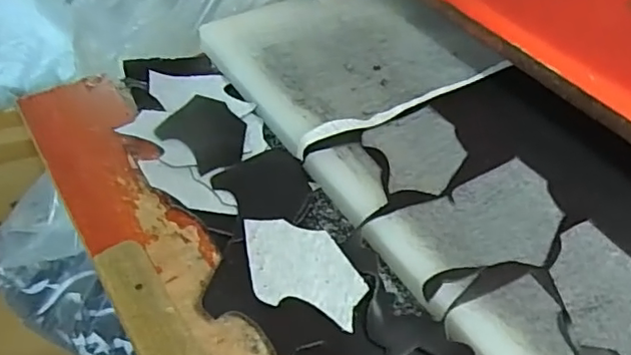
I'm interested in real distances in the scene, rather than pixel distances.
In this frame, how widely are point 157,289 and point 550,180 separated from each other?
1.339 feet

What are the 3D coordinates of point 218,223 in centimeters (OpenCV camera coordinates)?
(-9.6, 4.5, 57.6)

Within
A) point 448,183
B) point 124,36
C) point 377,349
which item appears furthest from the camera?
point 124,36

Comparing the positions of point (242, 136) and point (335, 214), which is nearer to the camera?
point (335, 214)

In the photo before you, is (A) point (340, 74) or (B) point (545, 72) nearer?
(B) point (545, 72)

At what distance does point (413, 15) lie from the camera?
0.818 m

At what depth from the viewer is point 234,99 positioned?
72.1 centimetres

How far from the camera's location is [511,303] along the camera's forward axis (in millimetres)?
502

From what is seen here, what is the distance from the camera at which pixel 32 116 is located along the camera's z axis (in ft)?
2.184

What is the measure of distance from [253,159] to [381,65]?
21.3 centimetres

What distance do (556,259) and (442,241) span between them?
4.13 inches

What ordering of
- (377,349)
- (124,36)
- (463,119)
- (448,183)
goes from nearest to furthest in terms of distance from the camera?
1. (377,349)
2. (448,183)
3. (463,119)
4. (124,36)

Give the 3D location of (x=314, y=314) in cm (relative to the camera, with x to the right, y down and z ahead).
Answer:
(0.0, 12.3, 52.0)

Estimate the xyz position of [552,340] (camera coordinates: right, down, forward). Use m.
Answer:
(0.195, 0.134, 0.476)

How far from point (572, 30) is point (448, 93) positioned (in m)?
0.147

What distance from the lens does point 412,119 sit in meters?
0.662

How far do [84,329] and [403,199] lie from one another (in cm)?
78.8

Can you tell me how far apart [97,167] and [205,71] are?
214 mm

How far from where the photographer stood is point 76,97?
693 millimetres

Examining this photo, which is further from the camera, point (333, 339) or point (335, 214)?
point (335, 214)

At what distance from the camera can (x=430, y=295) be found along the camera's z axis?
509 mm

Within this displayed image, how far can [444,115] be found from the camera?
665mm

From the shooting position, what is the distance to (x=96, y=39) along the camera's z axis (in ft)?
3.334
